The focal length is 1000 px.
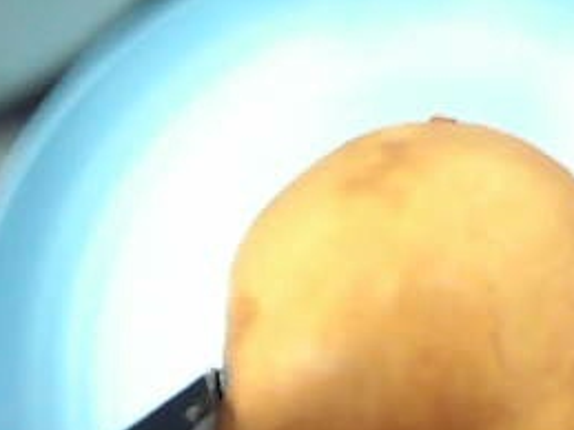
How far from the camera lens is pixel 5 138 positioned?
0.281 m

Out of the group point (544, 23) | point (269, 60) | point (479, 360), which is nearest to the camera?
point (479, 360)

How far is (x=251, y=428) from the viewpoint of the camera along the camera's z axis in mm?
109

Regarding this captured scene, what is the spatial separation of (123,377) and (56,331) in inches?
0.80

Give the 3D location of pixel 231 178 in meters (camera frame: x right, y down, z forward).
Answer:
(-0.014, -0.009, 0.258)

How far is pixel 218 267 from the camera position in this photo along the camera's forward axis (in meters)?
0.256

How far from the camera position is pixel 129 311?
26.0 centimetres

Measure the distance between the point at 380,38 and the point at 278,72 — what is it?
0.090 ft

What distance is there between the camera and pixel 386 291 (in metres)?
0.104

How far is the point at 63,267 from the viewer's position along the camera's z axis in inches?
10.32

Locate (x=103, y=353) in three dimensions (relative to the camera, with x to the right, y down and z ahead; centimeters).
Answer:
(-4.5, 3.5, 26.0)

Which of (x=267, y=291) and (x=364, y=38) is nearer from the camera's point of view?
(x=267, y=291)

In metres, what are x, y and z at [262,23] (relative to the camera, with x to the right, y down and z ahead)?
(-0.006, -0.048, 0.254)

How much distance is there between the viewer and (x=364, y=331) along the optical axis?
0.337 feet

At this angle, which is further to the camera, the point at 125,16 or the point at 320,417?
the point at 125,16

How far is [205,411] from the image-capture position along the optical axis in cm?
11.8

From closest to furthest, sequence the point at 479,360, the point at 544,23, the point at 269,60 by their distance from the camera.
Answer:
the point at 479,360
the point at 544,23
the point at 269,60

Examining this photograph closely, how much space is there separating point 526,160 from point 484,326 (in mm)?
23

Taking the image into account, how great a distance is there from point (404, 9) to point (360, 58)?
0.056 ft

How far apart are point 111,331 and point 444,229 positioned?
0.168m

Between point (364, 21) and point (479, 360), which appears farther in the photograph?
point (364, 21)

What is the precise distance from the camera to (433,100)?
250 mm
